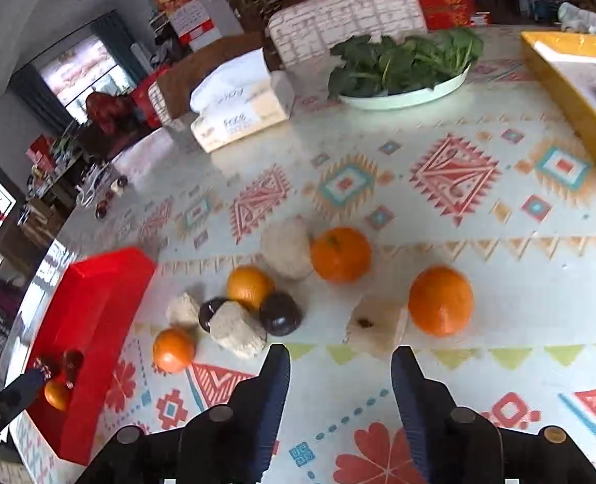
> How far does pixel (522,439) lie from the point of view of this shot? Tell me briefly.
5.6cm, roughly.
> How far back from the lens is pixel (136,411)? Answer in a sentence.
I'd say 21.8cm.
> Can you tell how far pixel (126,106) is from the camera? Tell me briefly.
Estimated at 315.6cm.
> Estimate how far pixel (466,416) lies from pixel (126,106) in the physical scene. Tell me briefly.
About 410.7cm.
> Work out how far pixel (338,21) is from pixel (276,145). Tell me briefly.
Around 60.1cm.
